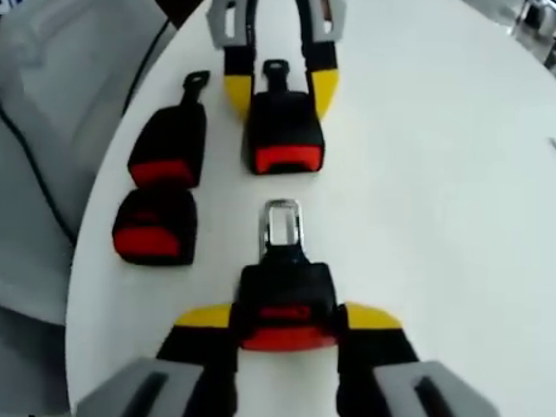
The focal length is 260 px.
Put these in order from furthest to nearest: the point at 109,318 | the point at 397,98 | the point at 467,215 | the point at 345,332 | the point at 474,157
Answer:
the point at 397,98, the point at 474,157, the point at 467,215, the point at 109,318, the point at 345,332

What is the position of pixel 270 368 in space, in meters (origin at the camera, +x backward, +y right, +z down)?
(-0.125, -0.004, 0.091)

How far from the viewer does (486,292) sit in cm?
13.7

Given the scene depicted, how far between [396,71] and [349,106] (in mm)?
111

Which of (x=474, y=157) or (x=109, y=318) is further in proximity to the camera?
(x=474, y=157)

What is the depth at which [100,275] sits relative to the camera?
147 millimetres

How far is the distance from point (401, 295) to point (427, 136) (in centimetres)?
15.2

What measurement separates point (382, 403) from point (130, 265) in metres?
0.165

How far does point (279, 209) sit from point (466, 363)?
17.6cm

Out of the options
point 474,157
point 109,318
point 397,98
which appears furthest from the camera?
point 397,98

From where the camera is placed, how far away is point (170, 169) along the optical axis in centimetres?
15.8

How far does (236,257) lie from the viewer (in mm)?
156

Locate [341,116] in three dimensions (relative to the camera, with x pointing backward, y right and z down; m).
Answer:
(-0.214, 0.057, -0.082)

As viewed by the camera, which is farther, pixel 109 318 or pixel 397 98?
pixel 397 98

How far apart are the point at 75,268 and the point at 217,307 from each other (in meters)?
0.137

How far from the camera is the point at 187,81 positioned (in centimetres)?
23.9

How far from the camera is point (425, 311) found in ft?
0.446

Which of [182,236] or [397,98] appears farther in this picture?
[397,98]

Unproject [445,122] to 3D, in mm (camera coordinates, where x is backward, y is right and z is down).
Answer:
(-216, 177, -88)

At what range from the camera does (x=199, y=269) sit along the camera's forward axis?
15.2 cm

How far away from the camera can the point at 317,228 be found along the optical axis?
0.539 feet

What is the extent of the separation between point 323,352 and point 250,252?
7.6cm

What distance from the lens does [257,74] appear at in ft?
0.807
